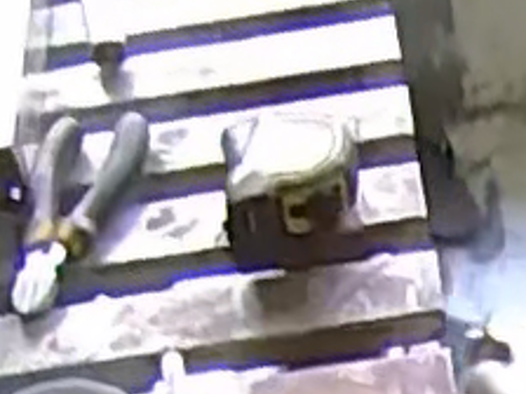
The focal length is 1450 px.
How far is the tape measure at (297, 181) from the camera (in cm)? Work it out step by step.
Edges: (290, 112), (290, 266)
True span ≈ 8.9 cm
Apparent span = 266 − 112 = 154 px
Distance = focal length × true span / apparent span = 1450 × 8.9 / 154 = 83.8 cm
